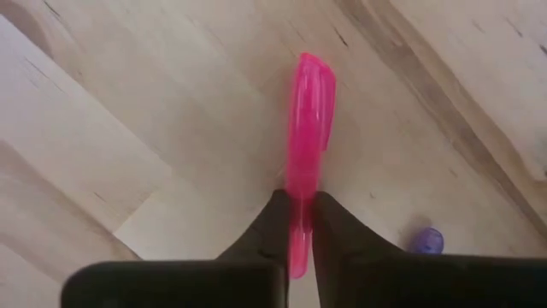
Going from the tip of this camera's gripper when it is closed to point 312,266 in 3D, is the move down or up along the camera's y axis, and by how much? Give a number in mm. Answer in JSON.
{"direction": "down", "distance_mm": 29}

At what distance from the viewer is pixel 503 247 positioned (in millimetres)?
110

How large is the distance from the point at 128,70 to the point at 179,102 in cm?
2.0

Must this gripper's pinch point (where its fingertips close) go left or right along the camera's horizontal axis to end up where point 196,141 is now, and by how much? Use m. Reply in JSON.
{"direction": "left", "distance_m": 0.038}

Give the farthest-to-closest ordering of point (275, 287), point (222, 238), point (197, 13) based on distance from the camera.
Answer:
point (222, 238) > point (197, 13) > point (275, 287)

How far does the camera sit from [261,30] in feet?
0.289

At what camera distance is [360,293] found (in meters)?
0.056

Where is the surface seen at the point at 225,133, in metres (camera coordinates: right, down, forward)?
(-0.017, -0.008, 0.100)

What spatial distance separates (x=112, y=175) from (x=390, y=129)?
106 mm

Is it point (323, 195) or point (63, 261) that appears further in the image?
point (63, 261)

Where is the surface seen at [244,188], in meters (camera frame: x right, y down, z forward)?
(-0.010, 0.013, 0.107)

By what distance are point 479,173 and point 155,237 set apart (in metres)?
0.129

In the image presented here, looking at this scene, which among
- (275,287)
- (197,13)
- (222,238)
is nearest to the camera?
(275,287)

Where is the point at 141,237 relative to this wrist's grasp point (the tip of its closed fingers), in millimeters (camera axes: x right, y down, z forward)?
(-66, 16, 8)

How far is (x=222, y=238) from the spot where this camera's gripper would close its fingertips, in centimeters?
3.5

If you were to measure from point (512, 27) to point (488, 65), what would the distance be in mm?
12

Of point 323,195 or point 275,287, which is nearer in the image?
point 275,287

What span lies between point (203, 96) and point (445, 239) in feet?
0.358

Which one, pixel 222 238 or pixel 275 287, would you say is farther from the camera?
pixel 222 238

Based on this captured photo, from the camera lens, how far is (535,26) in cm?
8.4

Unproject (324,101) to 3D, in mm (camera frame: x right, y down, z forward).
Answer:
(17, -18, 92)

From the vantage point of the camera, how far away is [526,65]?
88mm

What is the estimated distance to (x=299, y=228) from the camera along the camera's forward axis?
0.105 m

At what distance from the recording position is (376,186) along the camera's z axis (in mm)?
104

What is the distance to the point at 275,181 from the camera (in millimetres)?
105

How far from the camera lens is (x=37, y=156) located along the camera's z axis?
0.106 m

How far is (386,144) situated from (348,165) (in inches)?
0.61
